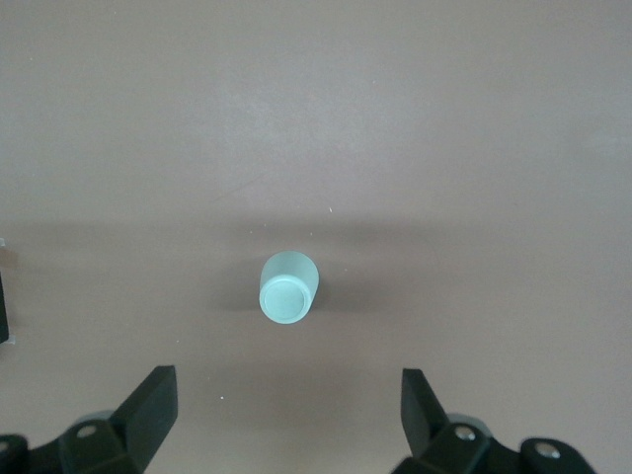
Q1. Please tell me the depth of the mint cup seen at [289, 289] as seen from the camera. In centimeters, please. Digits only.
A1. 41.2

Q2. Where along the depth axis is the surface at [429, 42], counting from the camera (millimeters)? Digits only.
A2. 446

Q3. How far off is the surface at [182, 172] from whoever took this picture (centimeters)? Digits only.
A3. 47.0

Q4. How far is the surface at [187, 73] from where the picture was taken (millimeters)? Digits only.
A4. 449

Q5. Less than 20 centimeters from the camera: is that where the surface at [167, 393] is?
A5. Yes.

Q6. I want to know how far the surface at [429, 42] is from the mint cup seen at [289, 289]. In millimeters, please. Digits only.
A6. 329

